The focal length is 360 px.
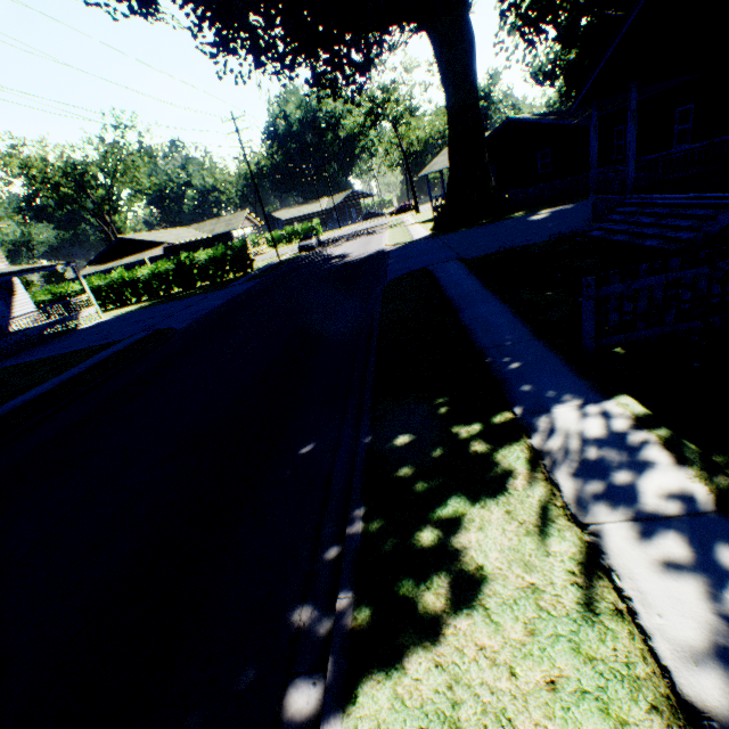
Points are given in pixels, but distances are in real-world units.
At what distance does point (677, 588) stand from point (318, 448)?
158 inches

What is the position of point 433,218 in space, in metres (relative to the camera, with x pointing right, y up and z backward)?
(7.62, 16.19, -40.31)

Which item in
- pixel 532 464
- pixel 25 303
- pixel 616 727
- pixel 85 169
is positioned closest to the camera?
pixel 616 727

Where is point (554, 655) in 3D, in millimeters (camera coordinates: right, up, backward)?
(1225, -1879, -2354)

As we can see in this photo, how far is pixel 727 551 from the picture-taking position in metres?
2.67

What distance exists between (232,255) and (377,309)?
2519cm

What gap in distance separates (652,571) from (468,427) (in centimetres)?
229

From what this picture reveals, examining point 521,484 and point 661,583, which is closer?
point 661,583

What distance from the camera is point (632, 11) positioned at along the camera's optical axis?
10.3 meters

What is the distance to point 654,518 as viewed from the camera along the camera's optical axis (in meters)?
3.03

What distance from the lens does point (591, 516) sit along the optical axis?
3180 mm

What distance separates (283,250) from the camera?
55.4 meters

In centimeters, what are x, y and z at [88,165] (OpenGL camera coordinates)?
(-4848, 3488, -6397)

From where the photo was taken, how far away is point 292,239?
218ft

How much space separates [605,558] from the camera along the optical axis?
2830mm

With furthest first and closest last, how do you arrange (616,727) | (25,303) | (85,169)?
(85,169) > (25,303) > (616,727)

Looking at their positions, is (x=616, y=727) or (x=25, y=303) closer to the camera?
(x=616, y=727)

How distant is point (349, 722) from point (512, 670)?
1085 millimetres

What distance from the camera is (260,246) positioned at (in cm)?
6319

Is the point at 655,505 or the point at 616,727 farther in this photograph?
the point at 655,505

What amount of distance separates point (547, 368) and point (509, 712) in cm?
442

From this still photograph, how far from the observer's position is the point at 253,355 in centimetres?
1014

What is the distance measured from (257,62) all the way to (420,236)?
14371mm
